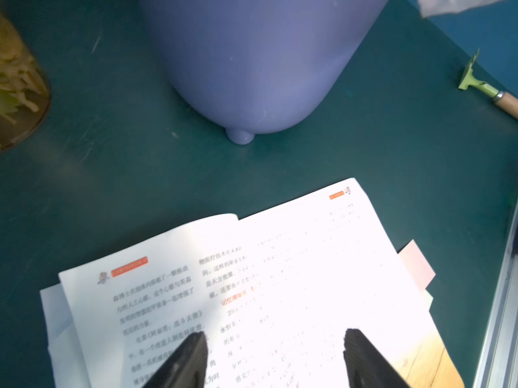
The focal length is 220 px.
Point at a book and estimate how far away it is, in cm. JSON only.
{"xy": [270, 280], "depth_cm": 21.0}
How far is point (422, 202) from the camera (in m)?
0.30
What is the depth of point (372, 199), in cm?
27.8
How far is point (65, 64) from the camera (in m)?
0.23
